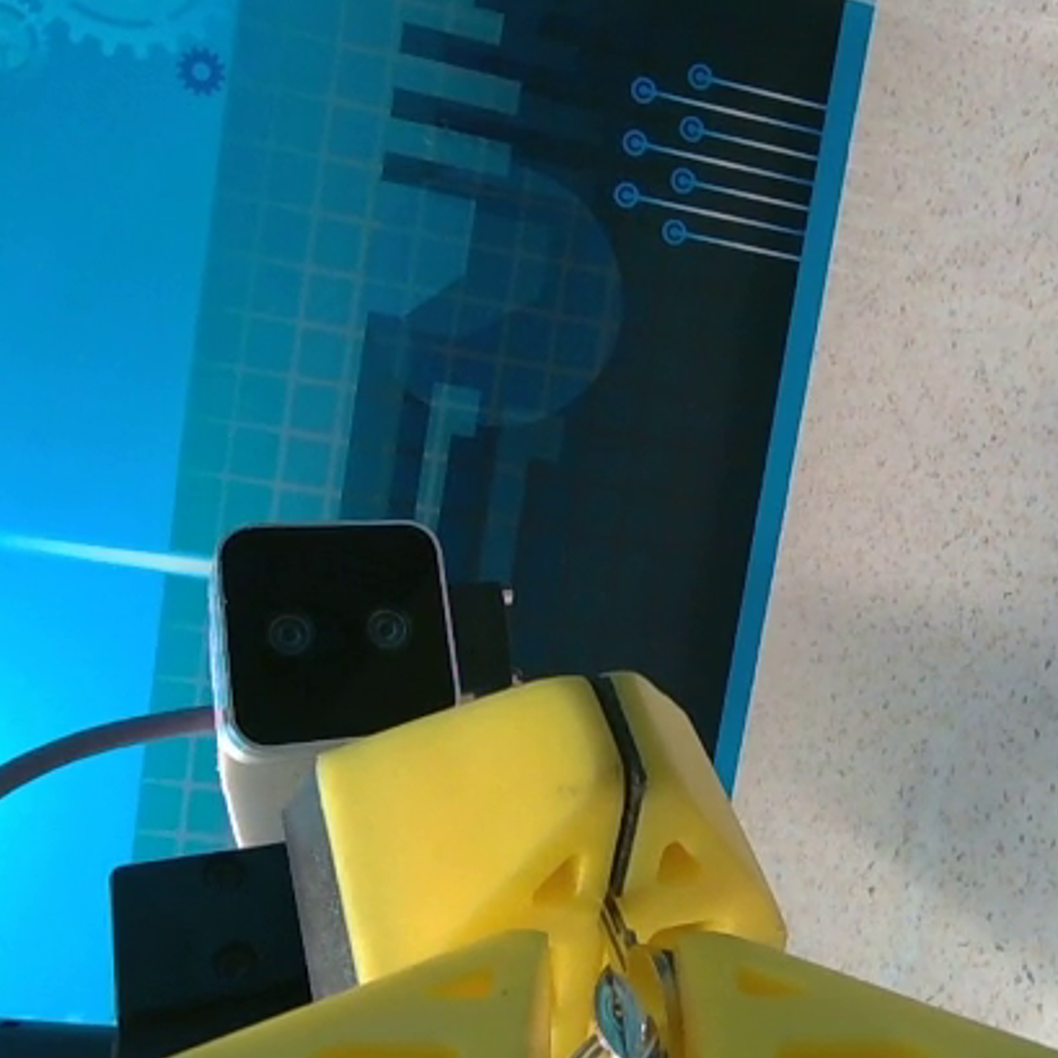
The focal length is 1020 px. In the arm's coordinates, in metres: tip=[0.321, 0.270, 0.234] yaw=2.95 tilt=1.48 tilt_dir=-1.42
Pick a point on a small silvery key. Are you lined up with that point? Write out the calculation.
Small silvery key: pixel (619, 1004)
Where the gripper would land, going straight down: right of the picture
Error right in the picture ≈ -0.014 m
Error up in the picture ≈ 0.003 m
Picture right, in the arm's axes = (cos(yaw), sin(yaw)) = (cos(2.95), sin(2.95)) = (-0.982, 0.190)
Picture up, in the arm's axes = (-sin(yaw), cos(yaw)) = (-0.190, -0.982)
Move = error right · picture right + error up · picture up = -0.014 · (-0.982, 0.190) + 0.003 · (-0.190, -0.982) = (0.013, -0.006) m
New position = tip + move = (0.321, 0.270) + (0.013, -0.006) = (0.334, 0.264) m
Length of the move = √(0.013² + (-0.006)²) = 0.014 m
Lined up (within 0.02 m)? 0.014 < 0.02, so yes
